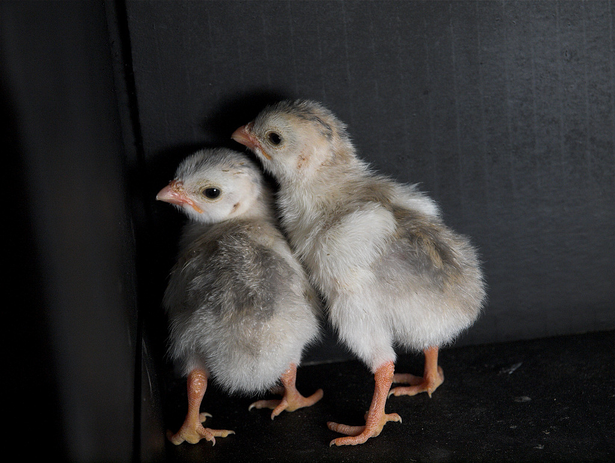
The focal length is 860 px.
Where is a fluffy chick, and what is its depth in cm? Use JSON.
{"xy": [367, 250], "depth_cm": 25.6}
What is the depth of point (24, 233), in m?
0.173
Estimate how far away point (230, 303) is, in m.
0.250
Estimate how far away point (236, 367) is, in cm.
25.5
